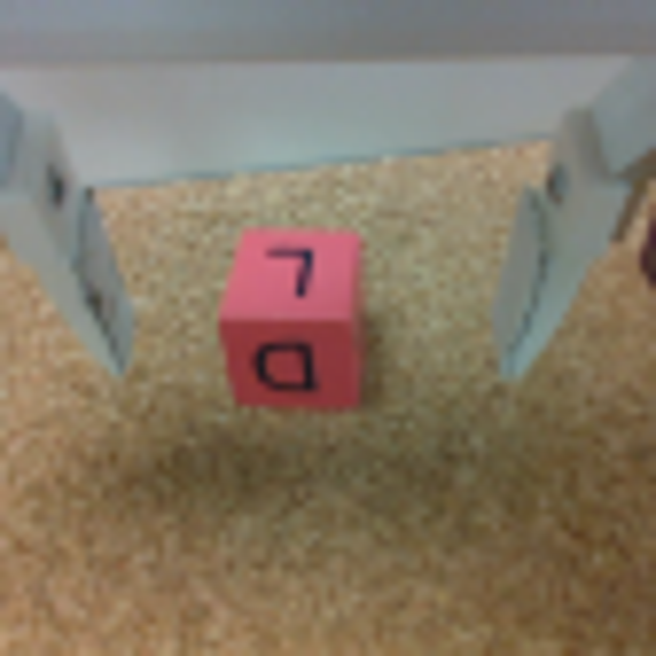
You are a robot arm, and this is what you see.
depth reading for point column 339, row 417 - 21.9 cm.
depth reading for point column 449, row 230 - 27.1 cm.
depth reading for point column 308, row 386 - 21.5 cm.
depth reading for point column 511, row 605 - 17.9 cm.
